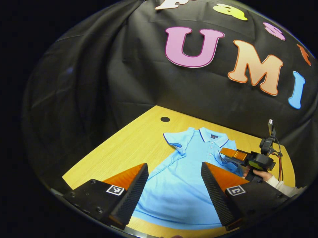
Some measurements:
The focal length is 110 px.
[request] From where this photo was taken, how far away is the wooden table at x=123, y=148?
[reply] The wooden table at x=123, y=148 has a depth from the camera of 40.0 centimeters.
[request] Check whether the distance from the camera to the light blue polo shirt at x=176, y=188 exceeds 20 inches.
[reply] No.
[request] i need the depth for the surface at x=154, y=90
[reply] From the lens, the surface at x=154, y=90 is about 64.8 centimeters away.
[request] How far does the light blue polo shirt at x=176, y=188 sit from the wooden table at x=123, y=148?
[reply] The wooden table at x=123, y=148 and the light blue polo shirt at x=176, y=188 sit about 26.2 centimeters from each other.
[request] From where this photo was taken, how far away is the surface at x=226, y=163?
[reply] The depth of the surface at x=226, y=163 is 30.4 centimeters.
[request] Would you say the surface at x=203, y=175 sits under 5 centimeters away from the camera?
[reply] No.
